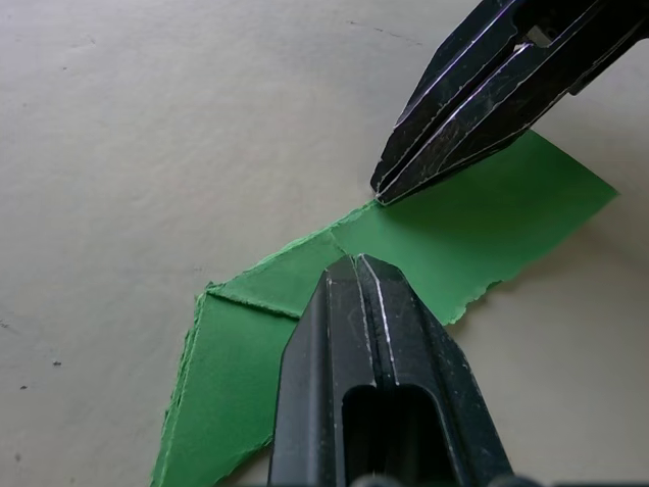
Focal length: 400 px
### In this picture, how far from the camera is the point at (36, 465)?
about 0.076 metres

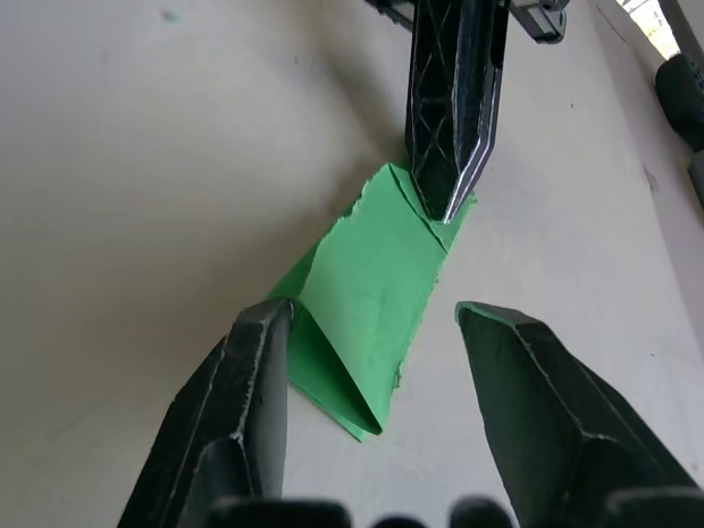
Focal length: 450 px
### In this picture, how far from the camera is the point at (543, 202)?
about 0.207 metres

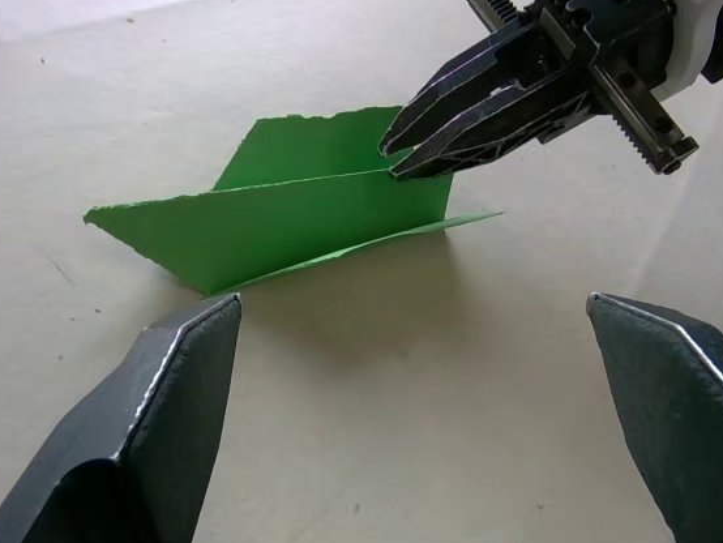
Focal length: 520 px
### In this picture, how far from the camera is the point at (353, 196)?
about 0.187 metres

